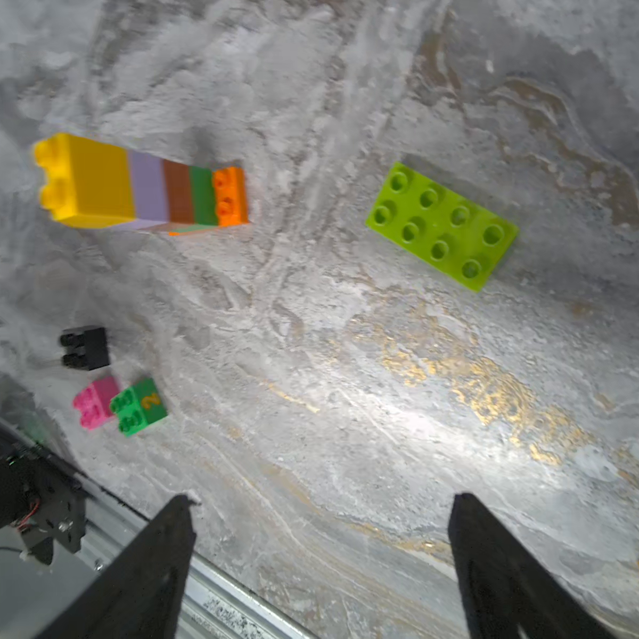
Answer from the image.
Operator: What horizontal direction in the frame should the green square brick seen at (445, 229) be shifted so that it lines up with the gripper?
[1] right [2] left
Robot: 2
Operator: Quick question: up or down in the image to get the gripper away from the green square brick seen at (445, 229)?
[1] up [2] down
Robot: 2
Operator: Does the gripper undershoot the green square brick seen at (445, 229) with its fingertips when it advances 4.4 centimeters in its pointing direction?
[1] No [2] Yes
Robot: 2
